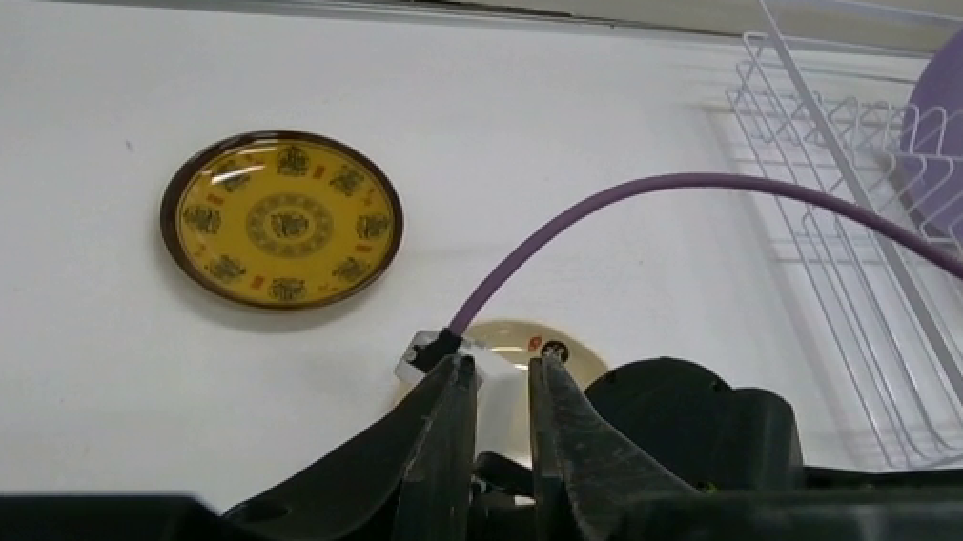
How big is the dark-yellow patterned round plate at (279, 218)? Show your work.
Physical size ≈ 14.3 cm
Edges: (161, 220), (401, 220)
Apparent size = 401 − 161 = 240 px
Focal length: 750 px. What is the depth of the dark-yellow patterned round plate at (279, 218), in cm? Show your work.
Distance from the camera = focal length × physical size ÷ apparent size = 750 × 14.3 ÷ 240 = 44.7 cm
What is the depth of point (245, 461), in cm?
38.7
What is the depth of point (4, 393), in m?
0.37
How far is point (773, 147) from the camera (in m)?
0.68
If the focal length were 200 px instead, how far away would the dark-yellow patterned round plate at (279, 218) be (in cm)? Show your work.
Distance from the camera = focal length × physical size ÷ apparent size = 200 × 14.3 ÷ 240 = 11.9 cm
